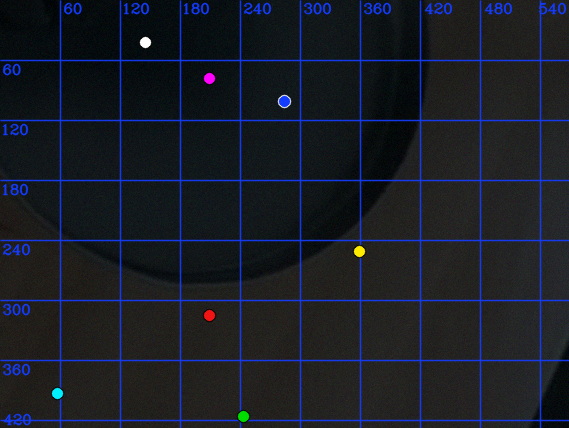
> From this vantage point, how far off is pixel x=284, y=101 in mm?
141 mm
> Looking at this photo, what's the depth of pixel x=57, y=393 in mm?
201 mm
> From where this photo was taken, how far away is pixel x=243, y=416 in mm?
223 mm
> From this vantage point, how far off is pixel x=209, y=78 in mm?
134 mm
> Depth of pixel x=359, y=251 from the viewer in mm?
237 mm
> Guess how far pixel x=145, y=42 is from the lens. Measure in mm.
129 mm
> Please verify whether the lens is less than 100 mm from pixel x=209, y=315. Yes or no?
No
